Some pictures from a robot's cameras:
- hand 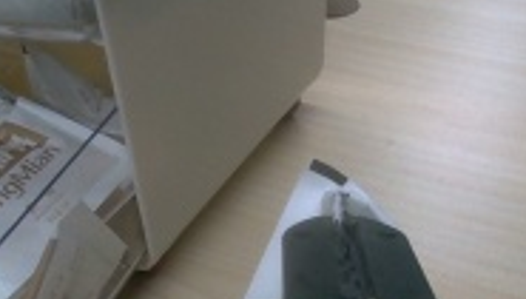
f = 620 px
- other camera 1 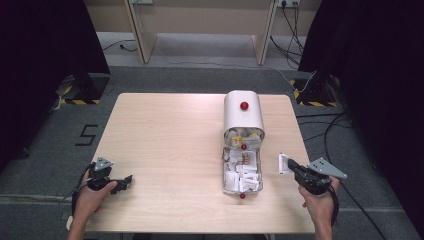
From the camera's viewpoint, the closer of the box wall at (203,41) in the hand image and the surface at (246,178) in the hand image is the box wall at (203,41) in the hand image.
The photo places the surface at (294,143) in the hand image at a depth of 30 cm.
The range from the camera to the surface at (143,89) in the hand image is 18 cm.
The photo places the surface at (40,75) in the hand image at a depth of 22 cm.
